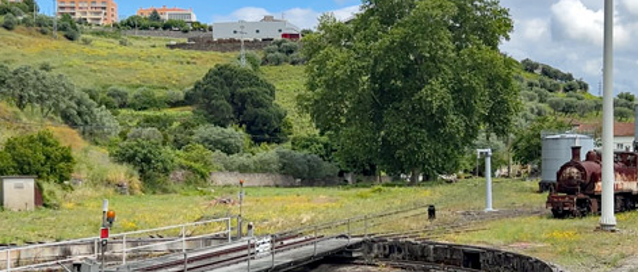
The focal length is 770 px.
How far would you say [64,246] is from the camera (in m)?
23.6

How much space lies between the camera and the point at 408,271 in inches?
894

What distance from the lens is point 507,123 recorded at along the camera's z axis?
2152 inches

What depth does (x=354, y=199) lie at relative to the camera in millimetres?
42302

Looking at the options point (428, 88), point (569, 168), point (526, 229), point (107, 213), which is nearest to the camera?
point (107, 213)

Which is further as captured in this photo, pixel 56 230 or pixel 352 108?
pixel 352 108

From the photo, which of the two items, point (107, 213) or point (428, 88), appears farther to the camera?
point (428, 88)

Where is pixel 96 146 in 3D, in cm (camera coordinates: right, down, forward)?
(-1534, 76, 5557)

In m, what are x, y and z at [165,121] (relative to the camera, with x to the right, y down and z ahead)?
(-14.04, -1.38, 73.27)

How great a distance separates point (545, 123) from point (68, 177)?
40.5 metres

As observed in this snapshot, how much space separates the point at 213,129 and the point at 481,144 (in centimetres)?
2352

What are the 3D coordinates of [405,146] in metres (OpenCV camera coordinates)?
(5.79, 0.72, 51.27)

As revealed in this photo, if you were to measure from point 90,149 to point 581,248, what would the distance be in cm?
3752

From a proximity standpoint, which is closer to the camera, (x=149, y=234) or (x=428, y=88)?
(x=149, y=234)

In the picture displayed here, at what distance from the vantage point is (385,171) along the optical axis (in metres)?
54.7

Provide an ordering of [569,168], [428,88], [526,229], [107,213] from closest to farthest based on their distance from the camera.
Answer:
[107,213], [526,229], [569,168], [428,88]

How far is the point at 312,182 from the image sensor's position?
6142 cm

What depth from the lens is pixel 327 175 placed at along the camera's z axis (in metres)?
62.2

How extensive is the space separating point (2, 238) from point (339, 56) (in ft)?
99.1

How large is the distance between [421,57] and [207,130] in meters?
22.7

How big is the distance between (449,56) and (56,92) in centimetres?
3044

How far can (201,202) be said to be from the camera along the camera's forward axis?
40.8 meters

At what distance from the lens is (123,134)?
6225 centimetres
